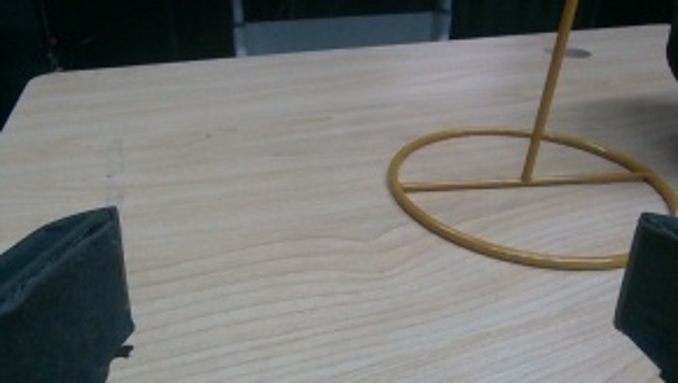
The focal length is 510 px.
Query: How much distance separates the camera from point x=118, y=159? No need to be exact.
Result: 32 cm.
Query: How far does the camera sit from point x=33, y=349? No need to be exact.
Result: 6 cm.
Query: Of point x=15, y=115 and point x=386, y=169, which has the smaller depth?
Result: Point x=386, y=169.
